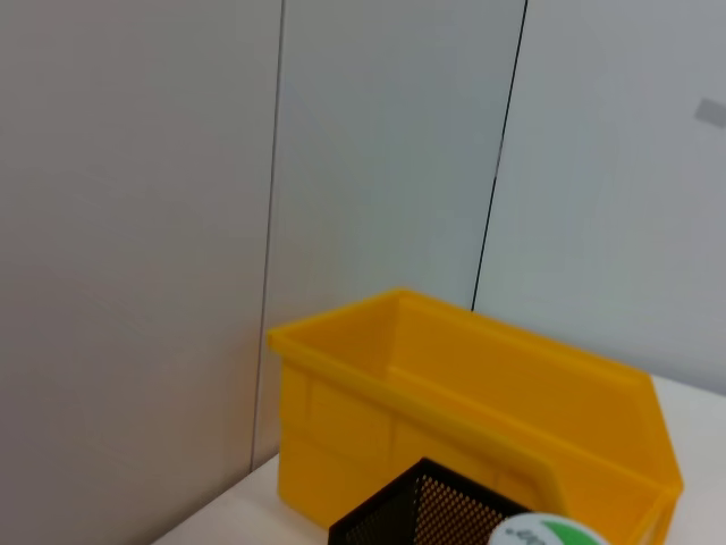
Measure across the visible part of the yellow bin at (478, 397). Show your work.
Real size: about 22.8 cm
Edge pixels: (280, 405), (664, 425)
Size in pixels = sqrt((664 - 280)^2 + (425 - 405)^2) = 385 px
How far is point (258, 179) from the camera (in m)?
0.417
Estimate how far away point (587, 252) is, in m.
0.747
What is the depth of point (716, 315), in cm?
70.1
